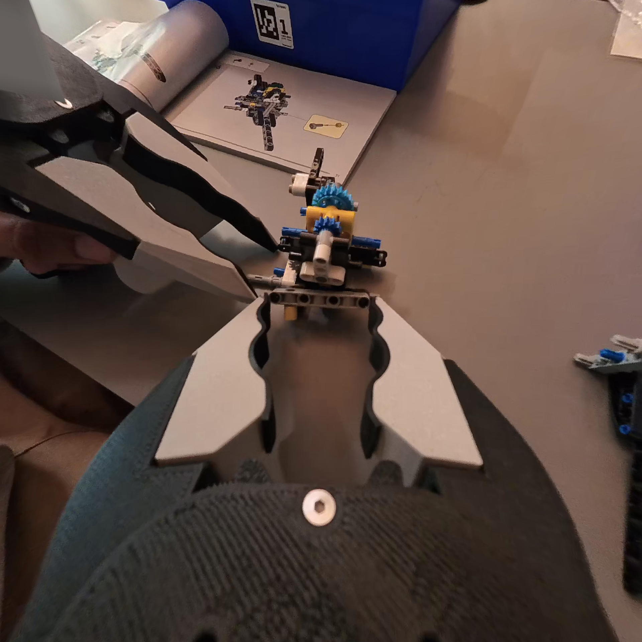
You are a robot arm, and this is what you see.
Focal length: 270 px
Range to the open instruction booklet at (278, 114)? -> Somewhere near 24.3 centimeters.
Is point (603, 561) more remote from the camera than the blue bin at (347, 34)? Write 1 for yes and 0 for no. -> 0
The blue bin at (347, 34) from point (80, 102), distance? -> ~22.5 centimeters
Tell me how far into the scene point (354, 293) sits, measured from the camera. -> It's 14.8 centimeters away.
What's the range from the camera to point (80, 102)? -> Close to 12.0 centimeters.
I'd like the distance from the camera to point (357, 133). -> Point (357, 133) sits about 23.1 centimeters away.
